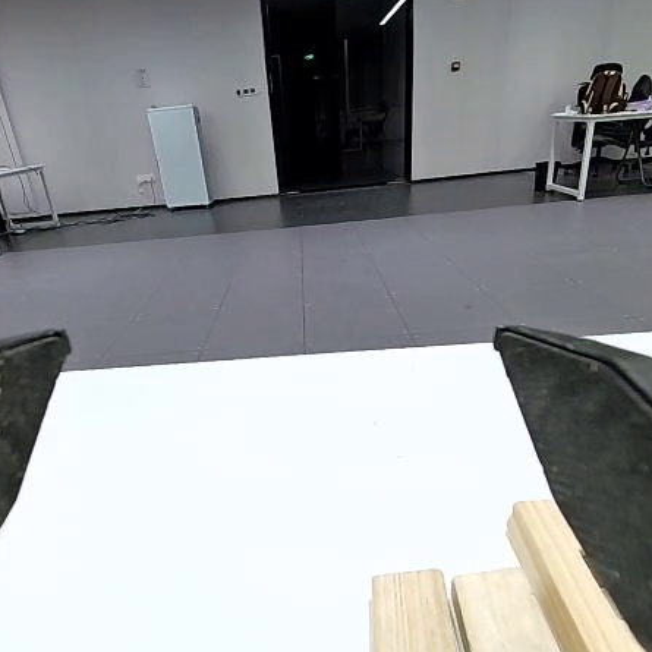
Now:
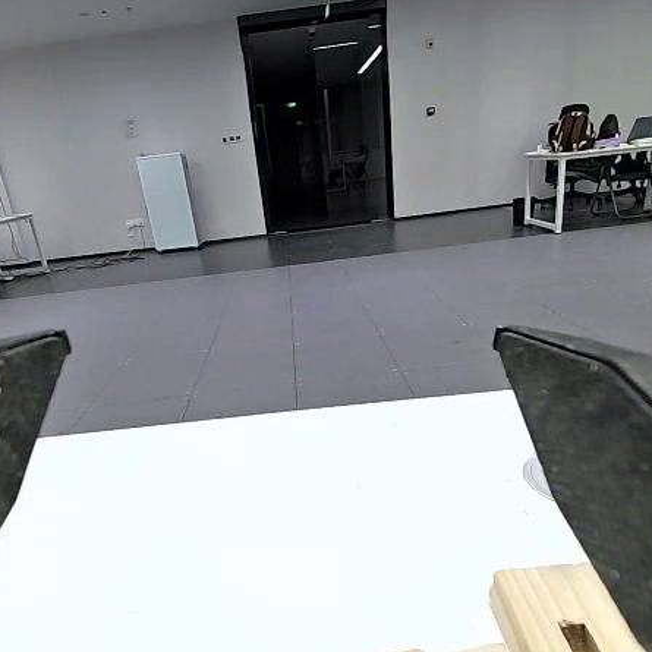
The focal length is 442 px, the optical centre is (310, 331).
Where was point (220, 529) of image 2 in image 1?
[238, 459]
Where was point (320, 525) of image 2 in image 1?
[337, 458]
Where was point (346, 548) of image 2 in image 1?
[363, 479]
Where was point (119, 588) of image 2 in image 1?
[140, 508]
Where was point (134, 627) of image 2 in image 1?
[155, 542]
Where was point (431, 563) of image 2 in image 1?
[448, 495]
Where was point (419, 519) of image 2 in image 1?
[437, 456]
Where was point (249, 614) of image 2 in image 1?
[268, 534]
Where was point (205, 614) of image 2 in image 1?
[225, 533]
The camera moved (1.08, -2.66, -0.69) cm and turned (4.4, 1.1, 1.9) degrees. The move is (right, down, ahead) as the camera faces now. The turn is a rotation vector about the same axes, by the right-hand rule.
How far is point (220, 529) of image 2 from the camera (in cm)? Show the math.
Same point in image 1: (238, 459)
Lens distortion: small
Corrected for the turn = (238, 459) rotated by (-4.4, -1.1, -1.9) degrees = (232, 500)
Shift in y = 500 - 529 = -29 px
Pixels from centre = 500 - 331 = 169 px
Depth = (focal length * move down - pixels from centre * move ahead) / shift = (442 * (-2.66) - 169 * (-0.69)) / (-29) = (-1175.72 - (-116.61)) / (-29) = -1059.11 / (-29) = 36.5 cm
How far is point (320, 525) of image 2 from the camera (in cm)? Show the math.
Same point in image 1: (337, 458)
Lens distortion: small
Corrected for the turn = (337, 458) rotated by (-4.4, -1.1, -1.9) degrees = (334, 495)
Shift in y = 495 - 525 = -30 px
Pixels from centre = 495 - 331 = 164 px
Depth = (focal length * move down - pixels from centre * move ahead) / shift = (442 * (-2.66) - 164 * (-0.69)) / (-30) = (-1175.72 - (-113.16)) / (-30) = -1062.56 / (-30) = 35.4 cm
